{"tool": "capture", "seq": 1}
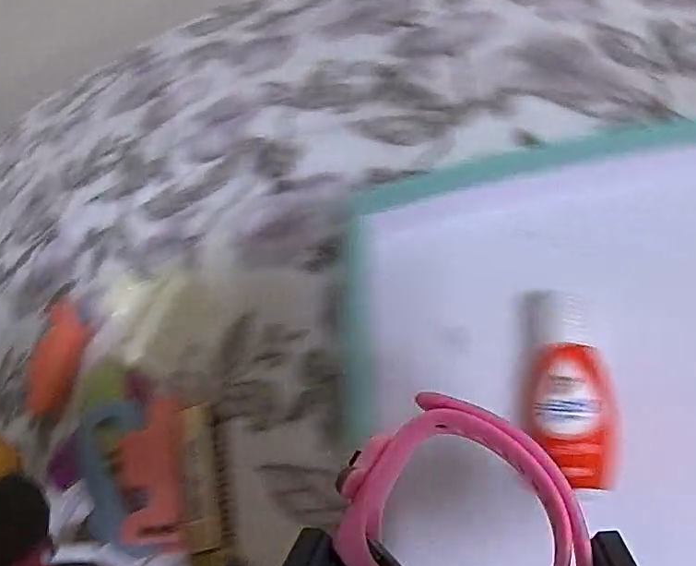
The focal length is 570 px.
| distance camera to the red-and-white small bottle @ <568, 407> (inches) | 6.8 |
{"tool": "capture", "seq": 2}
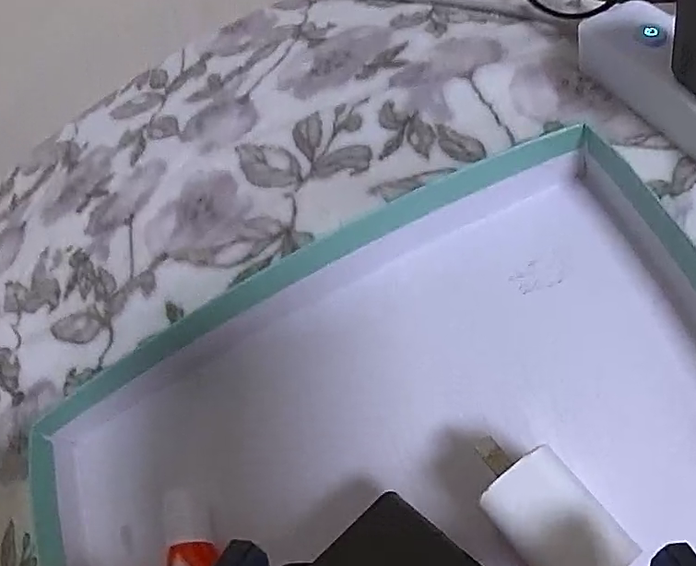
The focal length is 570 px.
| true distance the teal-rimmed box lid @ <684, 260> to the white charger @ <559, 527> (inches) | 4.3 |
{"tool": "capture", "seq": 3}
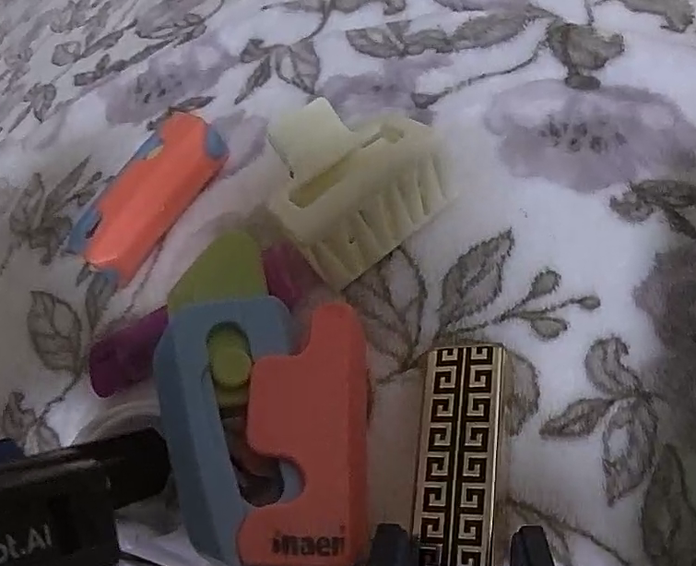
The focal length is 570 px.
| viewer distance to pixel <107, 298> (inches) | 8.4 |
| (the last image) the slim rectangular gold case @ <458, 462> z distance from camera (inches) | 4.8 |
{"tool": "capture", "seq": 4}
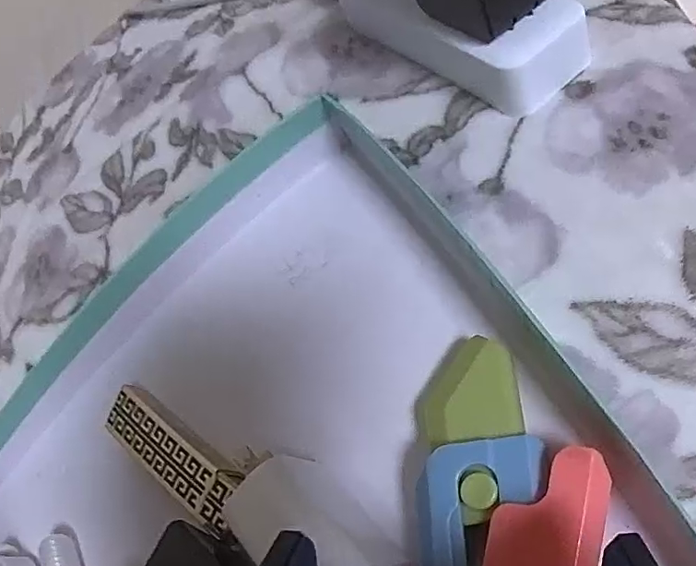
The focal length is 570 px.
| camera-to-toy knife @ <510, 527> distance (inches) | 5.3 |
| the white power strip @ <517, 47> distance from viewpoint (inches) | 7.6 |
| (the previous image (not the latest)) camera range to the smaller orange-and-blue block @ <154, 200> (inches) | 8.1 |
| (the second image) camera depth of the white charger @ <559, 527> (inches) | 5.1 |
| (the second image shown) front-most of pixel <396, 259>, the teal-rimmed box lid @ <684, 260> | teal-rimmed box lid @ <684, 260> |
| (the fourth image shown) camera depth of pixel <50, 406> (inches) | 9.8 |
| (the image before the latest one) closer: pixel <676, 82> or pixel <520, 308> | pixel <520, 308> |
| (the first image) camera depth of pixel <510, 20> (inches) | 12.8 |
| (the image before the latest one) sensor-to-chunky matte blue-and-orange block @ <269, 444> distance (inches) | 5.1 |
